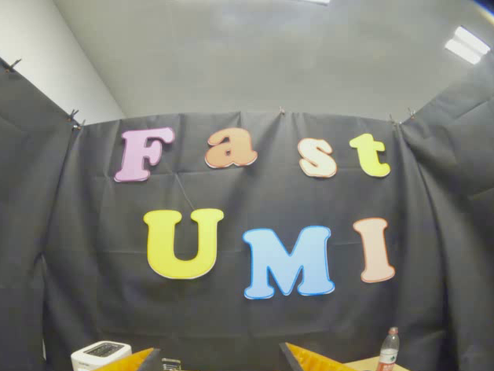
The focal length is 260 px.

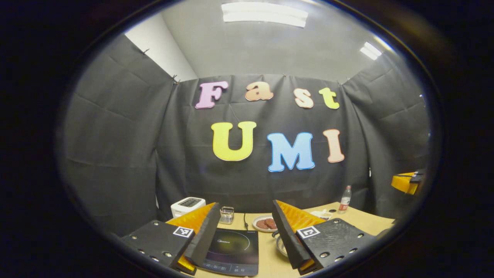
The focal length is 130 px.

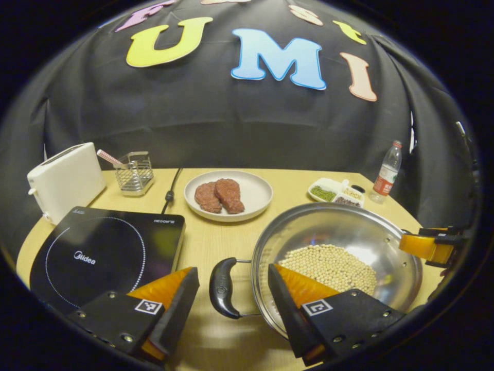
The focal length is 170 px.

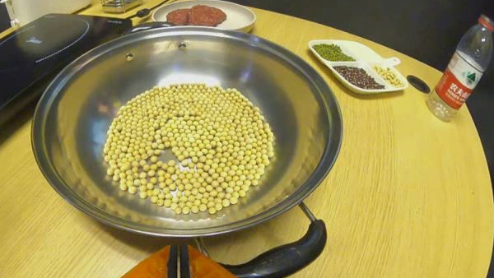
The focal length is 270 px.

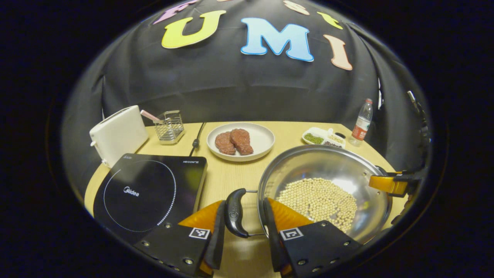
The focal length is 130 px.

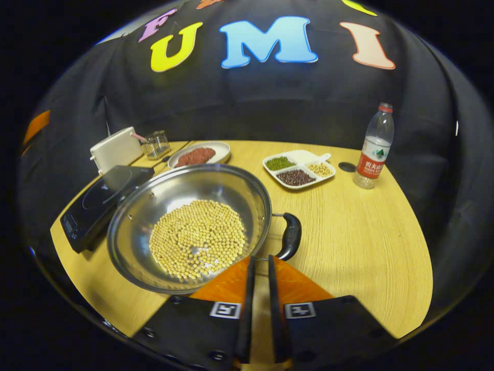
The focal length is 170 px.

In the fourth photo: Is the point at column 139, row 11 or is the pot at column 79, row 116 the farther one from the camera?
point at column 139, row 11
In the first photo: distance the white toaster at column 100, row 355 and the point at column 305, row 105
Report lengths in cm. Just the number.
291.7
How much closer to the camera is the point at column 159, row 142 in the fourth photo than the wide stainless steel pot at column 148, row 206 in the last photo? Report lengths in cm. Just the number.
4.5
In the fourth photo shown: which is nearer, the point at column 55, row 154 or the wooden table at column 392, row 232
point at column 55, row 154
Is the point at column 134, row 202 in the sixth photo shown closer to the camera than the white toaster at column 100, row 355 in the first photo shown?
yes
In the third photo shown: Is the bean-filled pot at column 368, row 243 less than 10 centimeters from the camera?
no
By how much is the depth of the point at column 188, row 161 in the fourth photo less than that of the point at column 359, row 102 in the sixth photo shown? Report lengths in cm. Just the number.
17.5
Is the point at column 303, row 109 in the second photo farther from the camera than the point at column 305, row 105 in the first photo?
no
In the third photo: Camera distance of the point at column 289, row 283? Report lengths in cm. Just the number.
10.2
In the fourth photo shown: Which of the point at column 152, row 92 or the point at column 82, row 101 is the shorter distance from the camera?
point at column 82, row 101
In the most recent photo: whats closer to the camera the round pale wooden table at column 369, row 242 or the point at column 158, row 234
round pale wooden table at column 369, row 242
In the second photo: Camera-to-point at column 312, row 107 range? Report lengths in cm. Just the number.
101.1
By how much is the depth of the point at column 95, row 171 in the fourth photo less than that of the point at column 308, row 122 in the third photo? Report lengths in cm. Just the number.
35.4
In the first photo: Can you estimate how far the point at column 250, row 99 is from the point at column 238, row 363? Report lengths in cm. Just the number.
267.5
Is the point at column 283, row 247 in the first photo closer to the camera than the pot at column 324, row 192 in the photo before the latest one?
no
